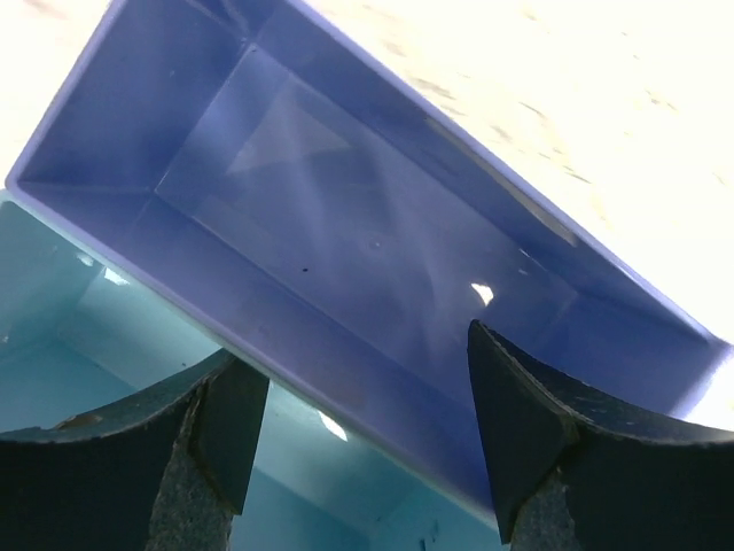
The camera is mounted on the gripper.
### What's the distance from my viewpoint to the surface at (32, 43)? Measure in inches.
6.5 in

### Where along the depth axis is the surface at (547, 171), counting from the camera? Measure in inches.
6.9 in

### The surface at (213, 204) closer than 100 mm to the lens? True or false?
false

